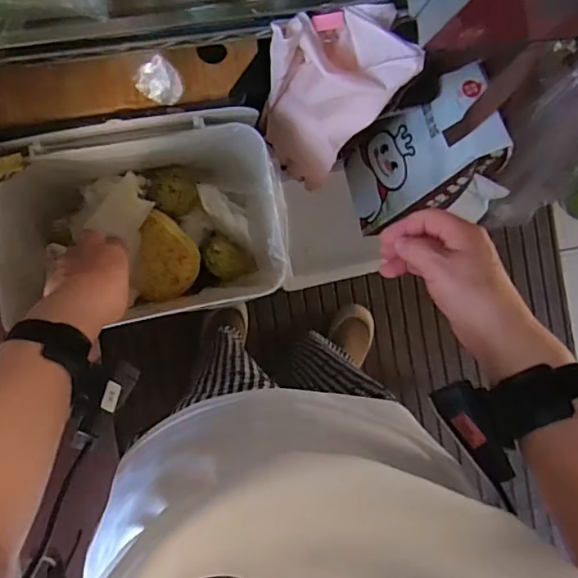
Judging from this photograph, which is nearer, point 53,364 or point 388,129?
point 53,364

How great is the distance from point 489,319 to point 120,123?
0.359 m

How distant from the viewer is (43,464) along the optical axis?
349 mm

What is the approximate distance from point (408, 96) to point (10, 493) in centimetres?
58.7

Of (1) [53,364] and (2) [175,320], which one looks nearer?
(1) [53,364]

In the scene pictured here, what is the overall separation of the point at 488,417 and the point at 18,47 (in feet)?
1.499

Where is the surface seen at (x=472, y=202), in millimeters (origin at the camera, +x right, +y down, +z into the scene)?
(236, -112, 705)

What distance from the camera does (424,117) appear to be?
2.231 feet

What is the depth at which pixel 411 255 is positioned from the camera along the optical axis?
42.3 cm

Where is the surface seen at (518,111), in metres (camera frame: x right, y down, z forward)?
(0.278, -0.216, 0.663)

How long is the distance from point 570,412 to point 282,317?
912mm

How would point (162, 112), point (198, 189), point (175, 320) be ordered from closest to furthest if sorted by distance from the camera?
point (162, 112) → point (198, 189) → point (175, 320)

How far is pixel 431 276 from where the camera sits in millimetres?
404

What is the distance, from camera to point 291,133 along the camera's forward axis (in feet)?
1.920

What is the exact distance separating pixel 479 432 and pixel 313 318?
0.875m

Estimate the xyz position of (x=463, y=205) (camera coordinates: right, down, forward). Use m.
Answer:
(0.227, -0.109, 0.713)

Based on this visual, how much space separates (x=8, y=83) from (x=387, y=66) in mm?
330

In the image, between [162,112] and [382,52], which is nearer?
[382,52]

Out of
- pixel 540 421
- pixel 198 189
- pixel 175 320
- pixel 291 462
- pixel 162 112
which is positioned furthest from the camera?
pixel 175 320

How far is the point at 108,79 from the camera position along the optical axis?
476 millimetres

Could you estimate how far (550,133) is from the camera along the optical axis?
2.277 feet

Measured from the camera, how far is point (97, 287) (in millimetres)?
453

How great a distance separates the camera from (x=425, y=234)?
1.429ft
